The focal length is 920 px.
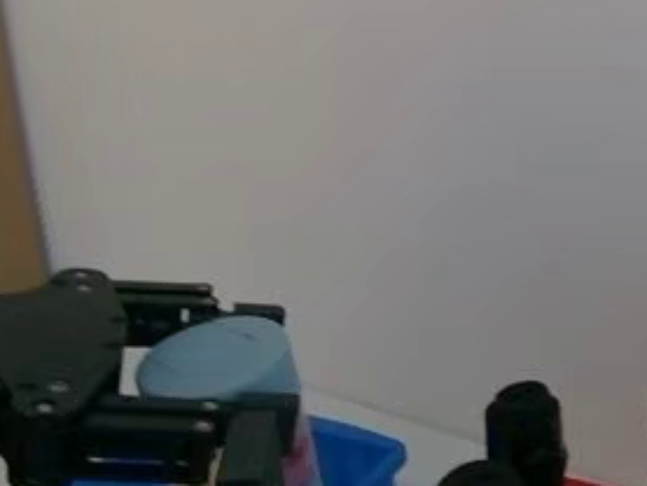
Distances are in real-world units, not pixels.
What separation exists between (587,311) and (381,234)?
168 millimetres

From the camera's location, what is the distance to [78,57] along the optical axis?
0.851 m

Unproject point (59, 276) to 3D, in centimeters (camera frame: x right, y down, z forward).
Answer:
(-8.7, 1.0, 32.6)

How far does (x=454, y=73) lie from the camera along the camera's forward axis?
609mm

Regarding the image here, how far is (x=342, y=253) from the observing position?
731 mm

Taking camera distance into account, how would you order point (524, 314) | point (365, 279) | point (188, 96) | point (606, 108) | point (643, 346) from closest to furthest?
point (606, 108) → point (643, 346) → point (524, 314) → point (365, 279) → point (188, 96)

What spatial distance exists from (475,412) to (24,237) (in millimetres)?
488

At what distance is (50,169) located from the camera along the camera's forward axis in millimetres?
940

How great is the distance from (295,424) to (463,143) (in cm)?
37.2

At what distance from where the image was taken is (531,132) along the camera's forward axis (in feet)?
1.925

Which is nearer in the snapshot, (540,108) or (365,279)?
(540,108)

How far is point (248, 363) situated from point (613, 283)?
358 mm

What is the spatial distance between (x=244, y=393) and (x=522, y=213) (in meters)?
0.369

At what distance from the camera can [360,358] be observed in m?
0.762

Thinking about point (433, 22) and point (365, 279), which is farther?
point (365, 279)

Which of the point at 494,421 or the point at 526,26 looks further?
the point at 526,26

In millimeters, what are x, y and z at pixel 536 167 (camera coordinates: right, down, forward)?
(140, -50, 595)

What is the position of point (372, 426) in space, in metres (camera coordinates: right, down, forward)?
(0.041, 0.145, 0.755)

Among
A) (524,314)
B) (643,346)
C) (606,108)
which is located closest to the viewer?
(606,108)

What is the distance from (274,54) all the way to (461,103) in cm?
16.5

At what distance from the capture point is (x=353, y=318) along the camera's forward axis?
29.55 inches

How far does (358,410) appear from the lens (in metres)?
0.775

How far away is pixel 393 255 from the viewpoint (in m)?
0.699
